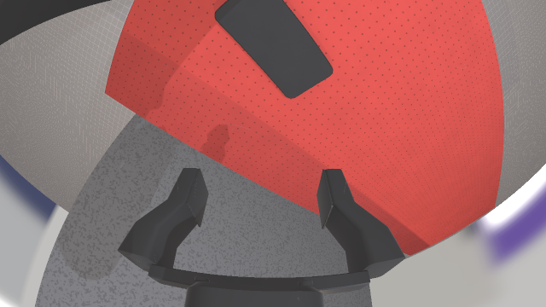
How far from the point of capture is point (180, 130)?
321 mm

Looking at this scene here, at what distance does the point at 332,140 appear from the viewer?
12.94 inches

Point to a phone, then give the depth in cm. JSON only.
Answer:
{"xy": [275, 43], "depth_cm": 21.9}

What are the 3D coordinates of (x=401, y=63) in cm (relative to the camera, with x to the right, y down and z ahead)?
(17.7, -12.4, 22.9)

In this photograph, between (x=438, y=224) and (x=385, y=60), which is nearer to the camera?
(x=385, y=60)

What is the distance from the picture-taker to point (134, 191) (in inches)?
18.59

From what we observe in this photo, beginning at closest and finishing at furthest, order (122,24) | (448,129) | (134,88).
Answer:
(134,88) < (448,129) < (122,24)

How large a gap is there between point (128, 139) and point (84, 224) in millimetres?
299

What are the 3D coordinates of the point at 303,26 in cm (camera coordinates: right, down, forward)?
(3.4, -14.5, 20.4)

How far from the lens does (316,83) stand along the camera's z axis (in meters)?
0.253

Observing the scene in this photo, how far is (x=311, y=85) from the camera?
0.841ft

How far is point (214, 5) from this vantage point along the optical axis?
7.56 inches

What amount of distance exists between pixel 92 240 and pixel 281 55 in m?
0.543

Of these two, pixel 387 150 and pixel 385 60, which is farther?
pixel 387 150

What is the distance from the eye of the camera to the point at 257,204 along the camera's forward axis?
2.521ft

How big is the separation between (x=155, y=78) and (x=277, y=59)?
0.582 feet

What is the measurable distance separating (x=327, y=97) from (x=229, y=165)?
0.689 feet

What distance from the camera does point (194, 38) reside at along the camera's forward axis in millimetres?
220
